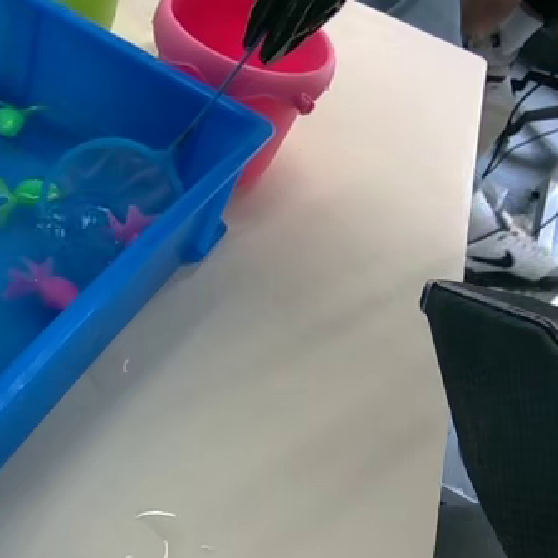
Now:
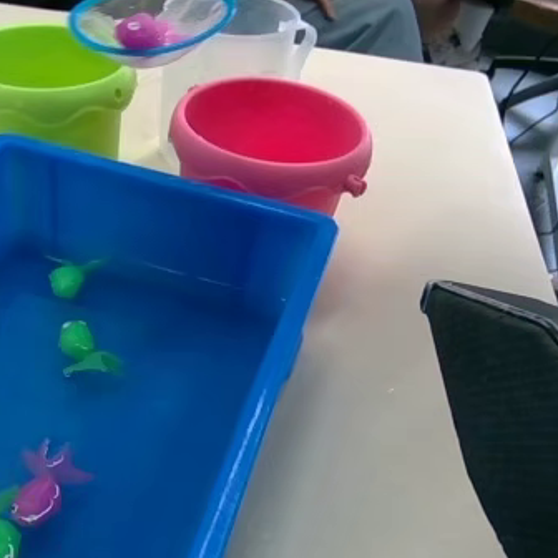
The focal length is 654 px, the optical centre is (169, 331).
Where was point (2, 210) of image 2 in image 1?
out of view
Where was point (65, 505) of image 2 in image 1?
out of view
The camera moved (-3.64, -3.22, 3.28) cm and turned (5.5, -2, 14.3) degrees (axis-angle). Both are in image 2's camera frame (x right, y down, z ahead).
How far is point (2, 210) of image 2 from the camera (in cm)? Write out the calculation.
Same point in image 1: out of view, so can't triangulate
Depth by eye: about 35.1 cm
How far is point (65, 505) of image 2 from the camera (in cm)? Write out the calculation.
Same point in image 1: out of view, so can't triangulate
Depth by eye: about 25.9 cm
